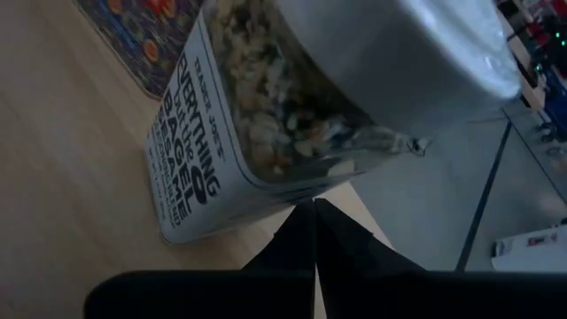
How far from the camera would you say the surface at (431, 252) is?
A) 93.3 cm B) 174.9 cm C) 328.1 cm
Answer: B) 174.9 cm
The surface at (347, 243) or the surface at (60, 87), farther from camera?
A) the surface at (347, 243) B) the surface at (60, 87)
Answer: B) the surface at (60, 87)
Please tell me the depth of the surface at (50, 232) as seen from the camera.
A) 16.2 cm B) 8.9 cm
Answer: B) 8.9 cm
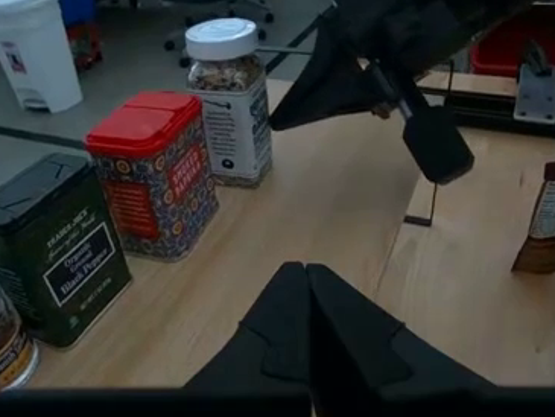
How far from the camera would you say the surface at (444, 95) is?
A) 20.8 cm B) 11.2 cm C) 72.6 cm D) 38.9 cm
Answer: C) 72.6 cm
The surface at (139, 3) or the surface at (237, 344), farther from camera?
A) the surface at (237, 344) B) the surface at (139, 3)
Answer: B) the surface at (139, 3)
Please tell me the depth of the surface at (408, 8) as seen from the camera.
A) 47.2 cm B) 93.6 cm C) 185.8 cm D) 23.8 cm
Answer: D) 23.8 cm
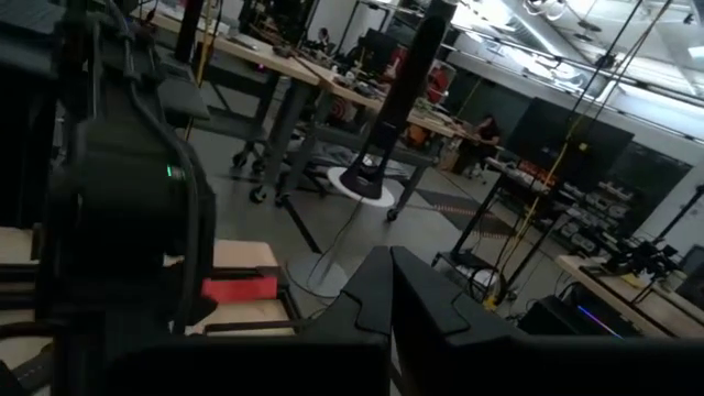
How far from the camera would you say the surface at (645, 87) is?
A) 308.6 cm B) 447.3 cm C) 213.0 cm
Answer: B) 447.3 cm
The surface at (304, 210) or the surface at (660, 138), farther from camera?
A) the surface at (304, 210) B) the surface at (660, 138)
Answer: B) the surface at (660, 138)
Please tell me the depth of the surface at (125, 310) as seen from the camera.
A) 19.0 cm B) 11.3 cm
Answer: A) 19.0 cm
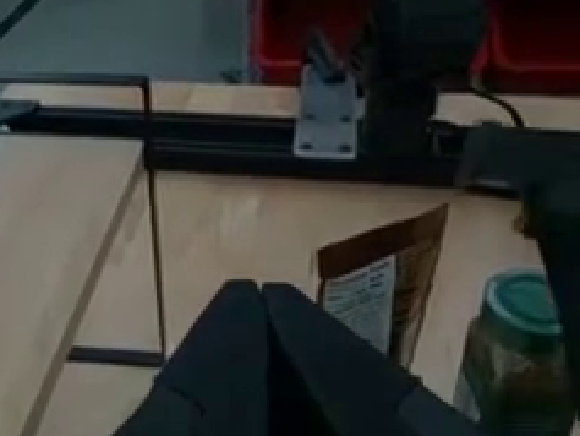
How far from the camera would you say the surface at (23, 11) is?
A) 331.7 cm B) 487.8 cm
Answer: A) 331.7 cm
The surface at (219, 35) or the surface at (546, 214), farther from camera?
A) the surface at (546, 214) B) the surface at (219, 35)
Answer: B) the surface at (219, 35)
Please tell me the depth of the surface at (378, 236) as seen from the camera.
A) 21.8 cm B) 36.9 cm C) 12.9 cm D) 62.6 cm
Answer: B) 36.9 cm
